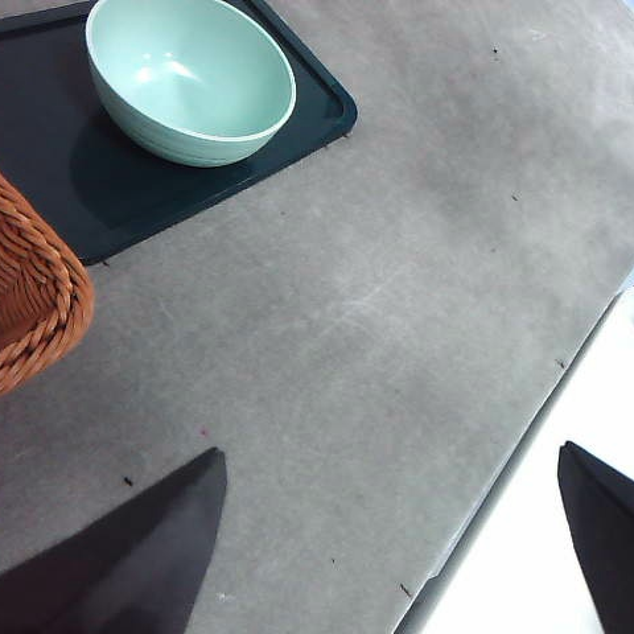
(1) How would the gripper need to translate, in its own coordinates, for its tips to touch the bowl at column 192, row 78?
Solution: left 140 millimeters, then up 80 millimeters, then forward 340 millimeters
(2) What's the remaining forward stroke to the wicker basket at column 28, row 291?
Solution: about 148 millimeters
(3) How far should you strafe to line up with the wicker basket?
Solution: left 162 millimeters
